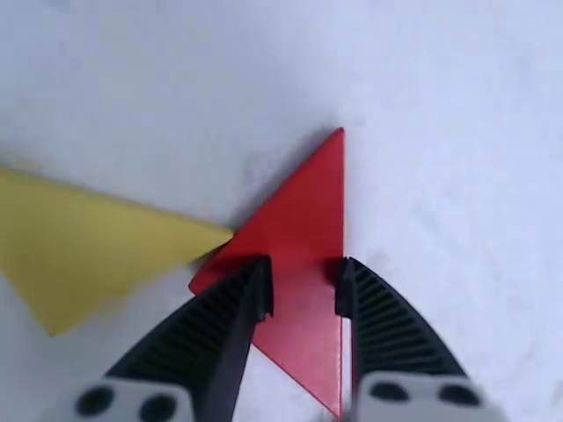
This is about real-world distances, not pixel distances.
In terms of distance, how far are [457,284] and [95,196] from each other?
0.478 feet

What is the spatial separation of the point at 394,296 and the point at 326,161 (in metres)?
0.053

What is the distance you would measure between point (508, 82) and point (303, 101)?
7.5 cm

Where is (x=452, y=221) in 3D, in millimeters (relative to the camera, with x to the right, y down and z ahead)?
(69, 6, 158)

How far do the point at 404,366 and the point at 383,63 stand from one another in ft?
0.335

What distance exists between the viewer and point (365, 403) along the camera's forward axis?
0.073 meters

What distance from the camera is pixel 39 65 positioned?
13.8cm

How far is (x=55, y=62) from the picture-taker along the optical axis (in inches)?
5.45

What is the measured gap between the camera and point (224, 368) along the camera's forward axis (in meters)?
0.092

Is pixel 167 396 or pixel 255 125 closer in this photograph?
pixel 167 396

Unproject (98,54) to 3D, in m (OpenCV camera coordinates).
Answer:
(-0.061, -0.052, 0.138)

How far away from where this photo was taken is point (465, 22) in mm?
139

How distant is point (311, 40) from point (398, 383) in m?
0.111

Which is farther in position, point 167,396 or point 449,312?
point 449,312

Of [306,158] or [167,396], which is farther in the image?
[306,158]

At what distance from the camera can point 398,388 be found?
0.253 ft

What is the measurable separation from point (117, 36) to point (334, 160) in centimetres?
8.5

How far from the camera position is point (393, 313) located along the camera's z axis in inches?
4.08

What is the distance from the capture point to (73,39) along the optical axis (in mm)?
137

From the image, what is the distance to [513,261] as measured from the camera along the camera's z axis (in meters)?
0.161

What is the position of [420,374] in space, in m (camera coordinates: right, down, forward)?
(0.030, 0.035, 0.082)
